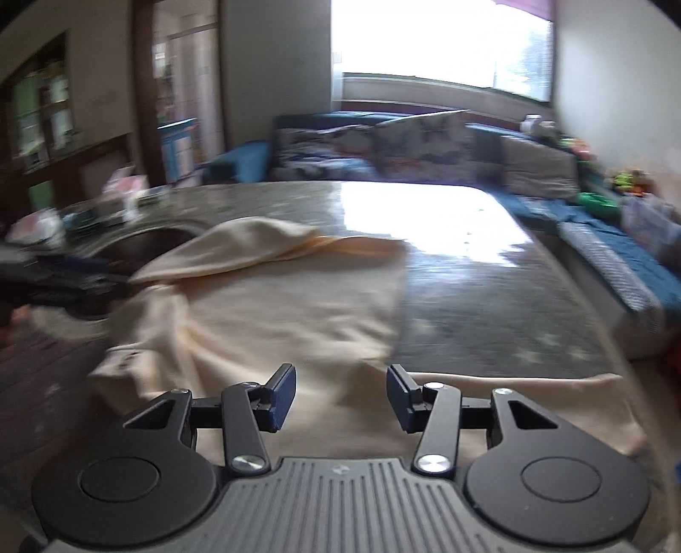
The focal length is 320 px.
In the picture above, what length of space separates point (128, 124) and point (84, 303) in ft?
8.473

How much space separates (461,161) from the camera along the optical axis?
1768 millimetres

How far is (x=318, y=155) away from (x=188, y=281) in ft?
5.403

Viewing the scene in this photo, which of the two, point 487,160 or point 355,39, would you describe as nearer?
point 487,160

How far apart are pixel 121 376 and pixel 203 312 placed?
0.111 meters

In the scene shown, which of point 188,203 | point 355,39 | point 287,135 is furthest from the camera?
point 355,39

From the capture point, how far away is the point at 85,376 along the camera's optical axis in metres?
0.205

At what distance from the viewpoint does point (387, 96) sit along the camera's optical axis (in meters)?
2.299

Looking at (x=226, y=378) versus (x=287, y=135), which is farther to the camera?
(x=287, y=135)

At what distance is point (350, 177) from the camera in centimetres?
167.1

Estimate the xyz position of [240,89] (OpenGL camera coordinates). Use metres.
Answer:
(-0.703, 1.443, -1.810)

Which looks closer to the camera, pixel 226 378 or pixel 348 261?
pixel 226 378

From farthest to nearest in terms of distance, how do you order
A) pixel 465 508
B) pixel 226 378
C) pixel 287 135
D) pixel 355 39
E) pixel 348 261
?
pixel 355 39 → pixel 287 135 → pixel 348 261 → pixel 226 378 → pixel 465 508

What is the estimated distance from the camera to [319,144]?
1.783m

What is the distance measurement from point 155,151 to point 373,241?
267.1 cm

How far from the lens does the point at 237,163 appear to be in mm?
1362

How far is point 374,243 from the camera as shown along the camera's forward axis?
0.369 m

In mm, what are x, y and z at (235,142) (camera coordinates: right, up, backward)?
(-765, 1109, -2031)

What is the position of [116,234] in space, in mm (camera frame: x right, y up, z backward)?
(-402, 108, -458)

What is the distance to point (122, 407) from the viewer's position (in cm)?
17.9

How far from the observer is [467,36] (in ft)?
6.429

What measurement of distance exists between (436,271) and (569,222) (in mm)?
1568

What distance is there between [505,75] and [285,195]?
9.701 feet
